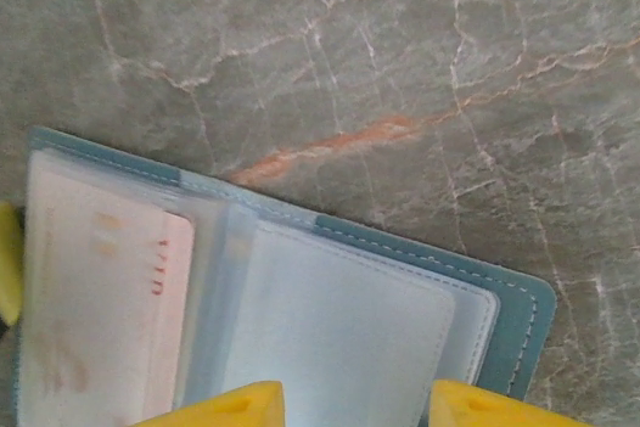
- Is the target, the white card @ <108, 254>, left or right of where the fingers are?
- Looks like left.
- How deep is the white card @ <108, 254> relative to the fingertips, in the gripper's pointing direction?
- 4.4 centimetres in the pointing direction.
